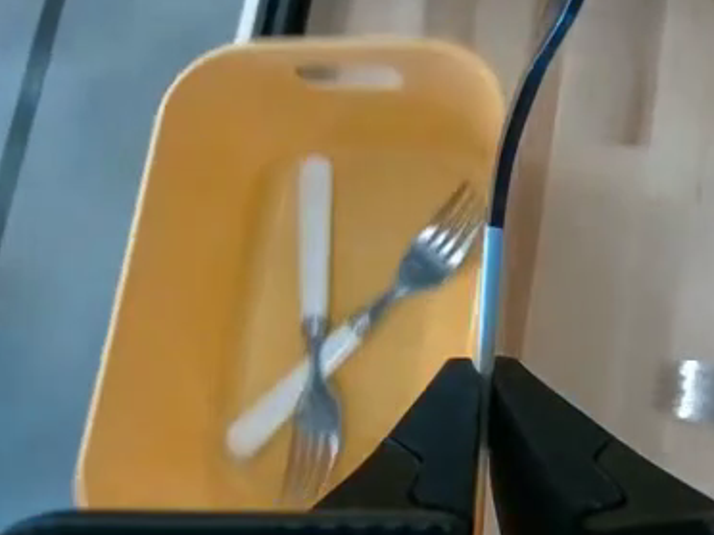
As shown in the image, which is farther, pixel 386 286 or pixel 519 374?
pixel 386 286

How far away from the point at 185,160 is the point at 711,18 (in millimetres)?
240

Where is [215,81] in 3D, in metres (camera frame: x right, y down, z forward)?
(-0.059, -0.079, 0.275)

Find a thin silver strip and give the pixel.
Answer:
[484,305]

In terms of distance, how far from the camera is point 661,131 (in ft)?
0.864

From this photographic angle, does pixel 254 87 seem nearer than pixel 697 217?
No

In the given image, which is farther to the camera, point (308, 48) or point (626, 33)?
point (626, 33)

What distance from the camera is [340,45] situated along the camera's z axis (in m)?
0.250

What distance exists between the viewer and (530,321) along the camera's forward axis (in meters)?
0.271

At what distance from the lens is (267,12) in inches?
13.58

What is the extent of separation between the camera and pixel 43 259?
61.42 inches

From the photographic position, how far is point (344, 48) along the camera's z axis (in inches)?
9.86

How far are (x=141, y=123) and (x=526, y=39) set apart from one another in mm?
1403

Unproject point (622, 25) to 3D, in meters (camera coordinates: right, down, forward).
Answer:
(0.124, -0.113, 0.280)

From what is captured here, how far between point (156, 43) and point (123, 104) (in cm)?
17.0

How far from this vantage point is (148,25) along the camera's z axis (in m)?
1.608

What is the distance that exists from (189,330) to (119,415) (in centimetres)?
4.6

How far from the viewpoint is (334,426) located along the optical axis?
287 mm
